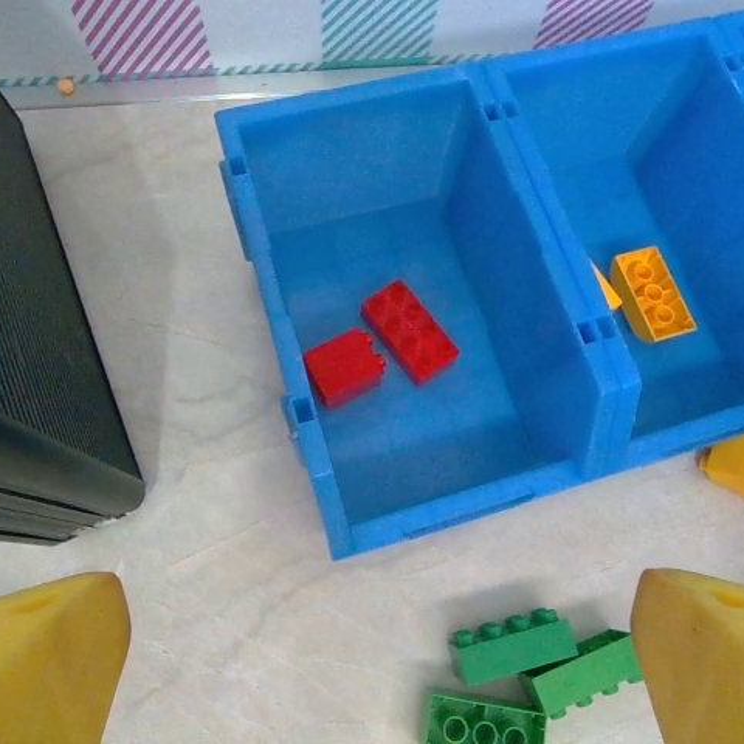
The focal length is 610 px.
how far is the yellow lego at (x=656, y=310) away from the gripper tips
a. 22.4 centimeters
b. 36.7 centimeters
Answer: b. 36.7 centimeters
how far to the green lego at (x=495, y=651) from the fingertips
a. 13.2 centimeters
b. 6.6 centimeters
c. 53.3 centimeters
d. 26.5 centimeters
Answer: d. 26.5 centimeters
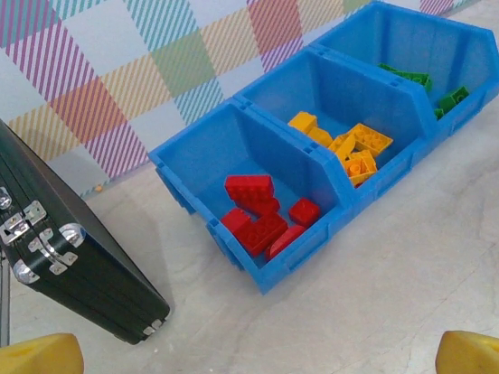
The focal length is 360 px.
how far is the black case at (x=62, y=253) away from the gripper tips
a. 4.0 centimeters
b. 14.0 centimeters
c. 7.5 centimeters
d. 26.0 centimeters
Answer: d. 26.0 centimeters
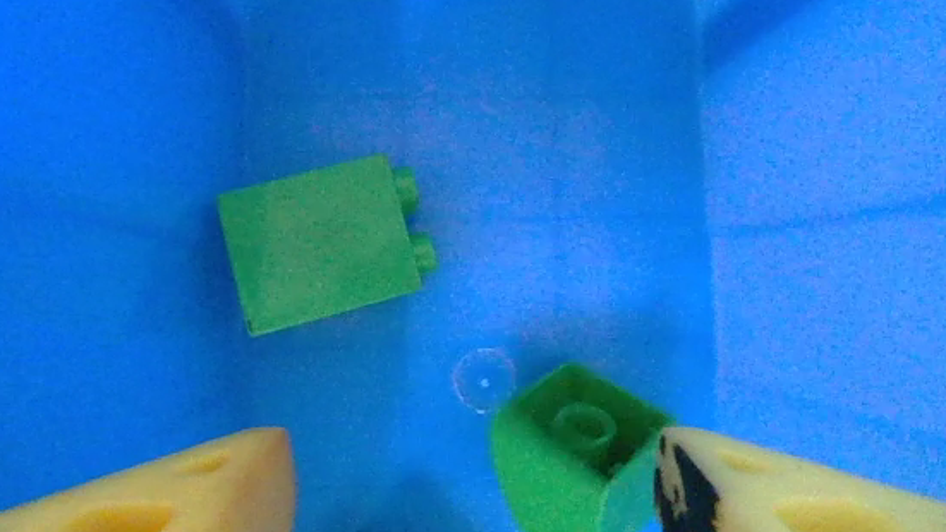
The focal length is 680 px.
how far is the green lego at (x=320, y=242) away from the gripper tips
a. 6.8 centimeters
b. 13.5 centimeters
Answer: a. 6.8 centimeters
